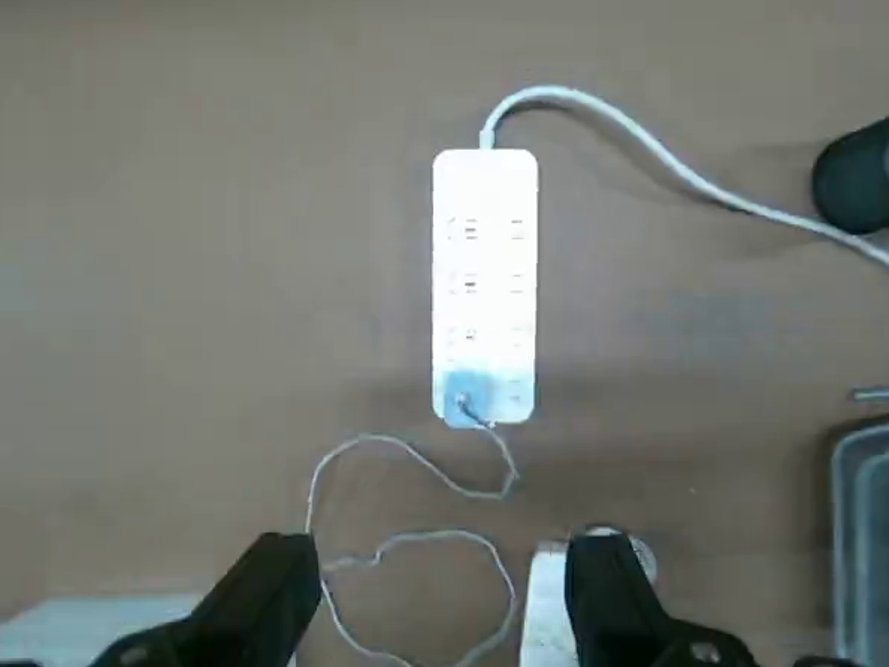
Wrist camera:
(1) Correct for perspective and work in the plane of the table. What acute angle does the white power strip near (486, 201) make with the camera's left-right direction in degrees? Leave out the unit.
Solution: 90
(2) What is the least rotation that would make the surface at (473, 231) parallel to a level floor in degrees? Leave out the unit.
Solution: 2
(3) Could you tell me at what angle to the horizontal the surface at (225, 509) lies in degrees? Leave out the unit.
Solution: 0
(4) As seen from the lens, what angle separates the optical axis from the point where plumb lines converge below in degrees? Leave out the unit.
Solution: 6
